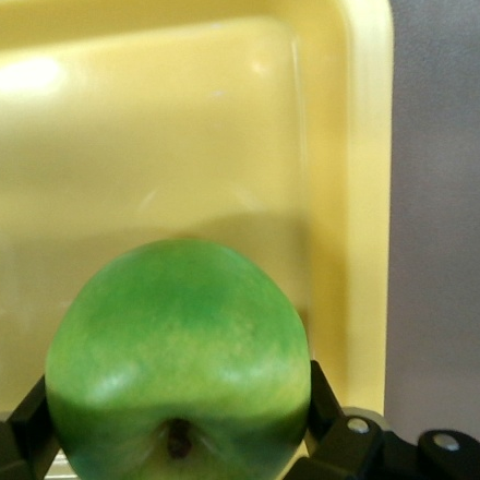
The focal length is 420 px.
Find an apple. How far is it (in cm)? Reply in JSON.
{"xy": [178, 360], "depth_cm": 10.3}
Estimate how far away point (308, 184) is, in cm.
15.8
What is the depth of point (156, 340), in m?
0.10
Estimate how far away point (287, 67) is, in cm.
14.5
